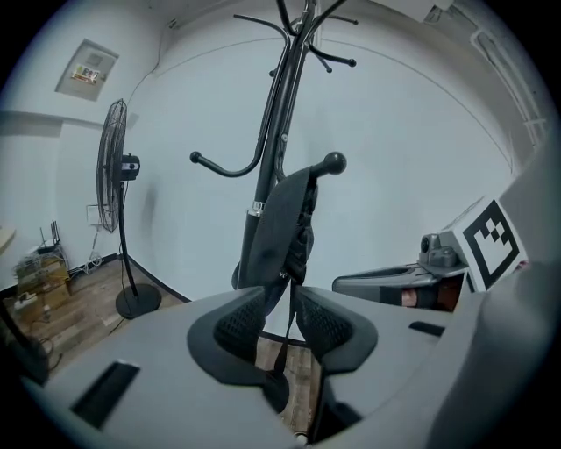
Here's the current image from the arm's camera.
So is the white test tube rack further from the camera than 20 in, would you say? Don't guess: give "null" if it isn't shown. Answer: null
